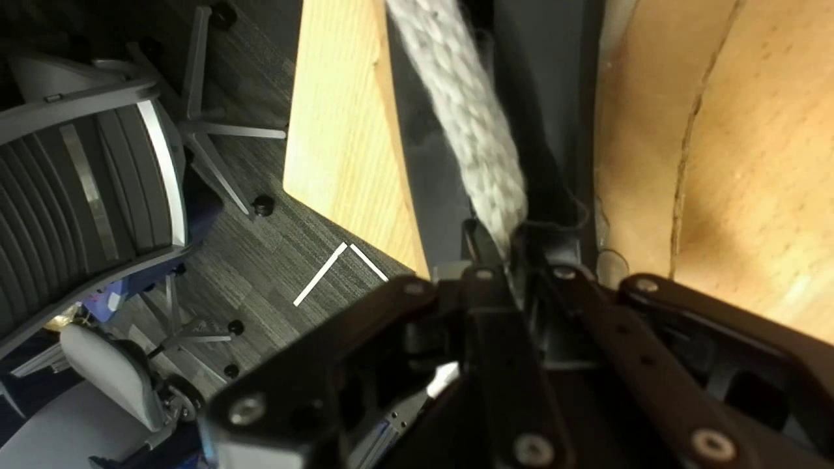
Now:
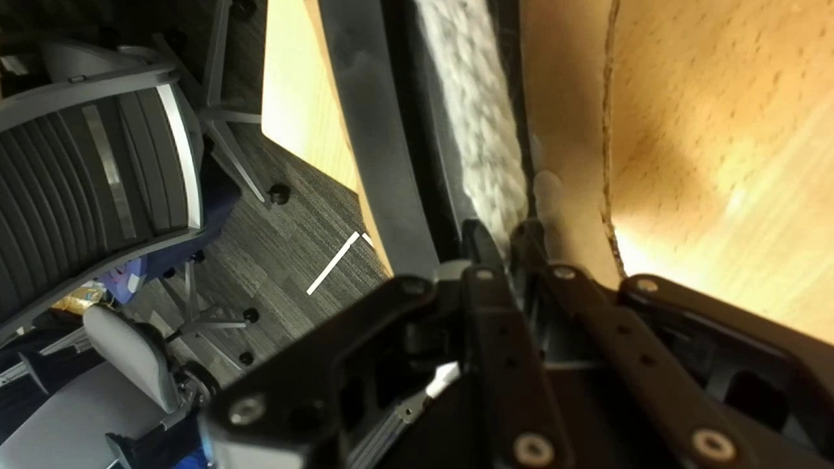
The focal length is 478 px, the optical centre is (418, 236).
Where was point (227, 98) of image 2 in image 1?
[207, 109]
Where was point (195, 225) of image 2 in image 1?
[180, 243]
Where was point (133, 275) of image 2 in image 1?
[113, 293]
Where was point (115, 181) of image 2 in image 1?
[94, 198]
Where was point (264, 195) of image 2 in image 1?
[247, 207]
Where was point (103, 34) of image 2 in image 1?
[74, 43]
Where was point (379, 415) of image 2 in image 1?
on the gripper
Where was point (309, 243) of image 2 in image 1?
[295, 255]
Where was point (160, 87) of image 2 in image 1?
[141, 103]
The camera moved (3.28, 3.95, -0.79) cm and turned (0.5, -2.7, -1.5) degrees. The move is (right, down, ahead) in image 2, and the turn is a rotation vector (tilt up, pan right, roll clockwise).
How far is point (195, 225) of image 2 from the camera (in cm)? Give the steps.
Same point in image 1: (180, 243)
Lens distortion: small
Corrected for the turn = (180, 243) rotated by (-0.5, 2.7, 1.5) degrees = (207, 241)
Disparity in y = 241 - 225 = 16 px
Pixels from centre = 241 - 236 = 5 px
Depth = (focal length * move down - pixels from centre * move ahead) / disparity = (478 * 3.95 - 5 * (-0.79)) / 16 = (1888.1 - (-3.95)) / 16 = 1892.05 / 16 = 118.3 cm
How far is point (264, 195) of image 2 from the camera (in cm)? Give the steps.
Same point in image 1: (247, 207)
Lens distortion: small
Corrected for the turn = (247, 207) rotated by (-0.5, 2.7, 1.5) degrees = (273, 207)
Disparity in y = 207 - 195 = 12 px
Pixels from centre = 207 - 236 = -29 px
Depth = (focal length * move down - pixels from centre * move ahead) / disparity = (478 * 3.95 - (-29) * (-0.79)) / 12 = (1888.1 - 22.91) / 12 = 1865.19 / 12 = 155.4 cm
